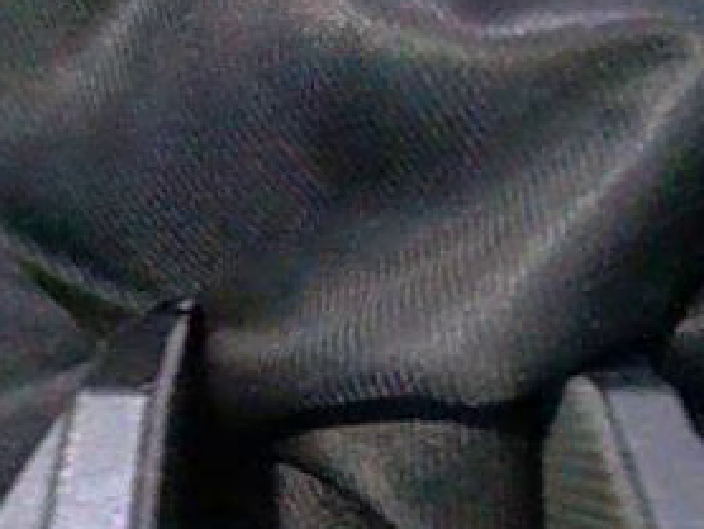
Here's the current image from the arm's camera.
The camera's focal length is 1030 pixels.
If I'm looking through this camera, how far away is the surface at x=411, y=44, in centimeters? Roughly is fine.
The depth is 9 cm.
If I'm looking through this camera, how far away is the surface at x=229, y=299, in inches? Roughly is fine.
Somewhere near 4 in.
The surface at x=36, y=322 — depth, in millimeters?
104 mm, roughly.
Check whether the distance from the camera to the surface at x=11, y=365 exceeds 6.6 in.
No
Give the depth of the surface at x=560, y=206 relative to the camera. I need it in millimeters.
89 mm from the camera.
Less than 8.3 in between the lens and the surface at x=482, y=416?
Yes
